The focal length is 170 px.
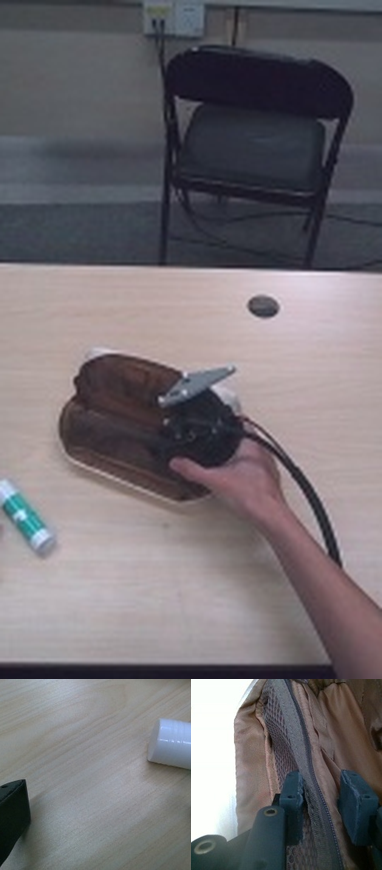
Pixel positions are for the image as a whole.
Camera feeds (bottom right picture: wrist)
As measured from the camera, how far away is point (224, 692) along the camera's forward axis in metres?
0.213

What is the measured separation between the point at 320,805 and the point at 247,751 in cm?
9.4

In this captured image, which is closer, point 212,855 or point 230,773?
point 212,855

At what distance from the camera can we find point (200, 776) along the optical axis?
0.164m

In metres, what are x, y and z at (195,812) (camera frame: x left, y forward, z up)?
(0.074, 0.150, -0.031)

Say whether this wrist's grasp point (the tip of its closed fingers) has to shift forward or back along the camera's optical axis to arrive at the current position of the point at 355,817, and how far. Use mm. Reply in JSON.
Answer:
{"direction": "back", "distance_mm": 38}

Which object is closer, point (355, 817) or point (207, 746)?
point (355, 817)

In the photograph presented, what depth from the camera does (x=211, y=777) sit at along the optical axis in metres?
0.162

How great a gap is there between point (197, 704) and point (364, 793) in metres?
0.214

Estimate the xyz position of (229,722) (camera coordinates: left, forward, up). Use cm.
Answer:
(5.9, 18.9, 5.5)

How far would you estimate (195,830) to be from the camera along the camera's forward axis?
143 millimetres

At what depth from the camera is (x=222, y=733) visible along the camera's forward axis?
184mm

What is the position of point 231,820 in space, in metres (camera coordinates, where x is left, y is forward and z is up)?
(0.042, 0.137, -0.035)

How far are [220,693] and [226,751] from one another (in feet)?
0.287

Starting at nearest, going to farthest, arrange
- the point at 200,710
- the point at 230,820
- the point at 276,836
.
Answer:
the point at 276,836, the point at 230,820, the point at 200,710

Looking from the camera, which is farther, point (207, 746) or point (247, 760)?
point (207, 746)

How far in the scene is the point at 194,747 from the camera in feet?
0.593

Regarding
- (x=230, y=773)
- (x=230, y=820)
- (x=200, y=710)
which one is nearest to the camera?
(x=230, y=820)

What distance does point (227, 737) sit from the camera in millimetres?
180

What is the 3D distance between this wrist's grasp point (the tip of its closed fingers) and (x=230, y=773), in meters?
0.087

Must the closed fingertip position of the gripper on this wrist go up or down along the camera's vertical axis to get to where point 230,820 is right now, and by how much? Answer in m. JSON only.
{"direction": "down", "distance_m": 0.029}

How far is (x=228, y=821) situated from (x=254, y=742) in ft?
0.233

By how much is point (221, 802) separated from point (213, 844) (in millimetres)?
94

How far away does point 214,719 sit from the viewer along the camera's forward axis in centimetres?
19.5

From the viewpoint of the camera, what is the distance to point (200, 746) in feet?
0.592

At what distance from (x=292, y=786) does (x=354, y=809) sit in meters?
0.030

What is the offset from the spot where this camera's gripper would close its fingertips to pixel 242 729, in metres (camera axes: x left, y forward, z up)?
(0.063, 0.059, 0.049)
